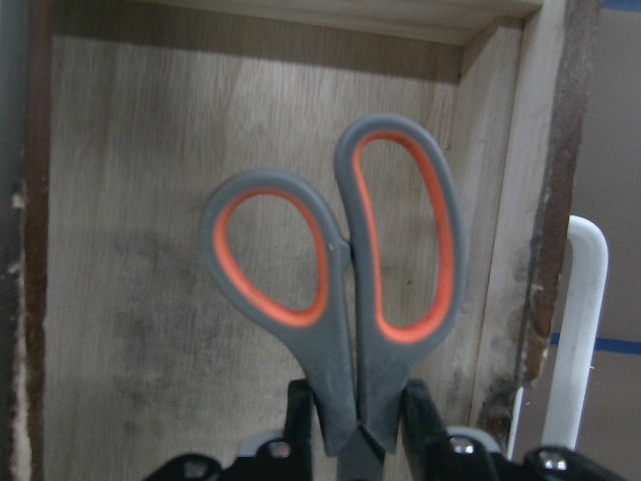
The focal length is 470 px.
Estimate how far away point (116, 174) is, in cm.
20.2
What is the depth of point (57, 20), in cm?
19.5
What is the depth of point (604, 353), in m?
0.343
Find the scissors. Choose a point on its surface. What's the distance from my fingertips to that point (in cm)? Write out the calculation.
Where the fingertips would meet: at (357, 409), depth ≈ 16.0 cm
Scissors: at (357, 411), depth ≈ 14.8 cm
Ahead = object depth - fingertip depth = 14.8 - 16.0 = -1.2 cm
Right of the fingertips ≈ -0.1 cm
Down from the fingertips ≈ -0.4 cm
Distance = √(ahead² + right² + down²) = √((-1.2)² + (-0.1)² + (-0.4)²) = 1.3 cm
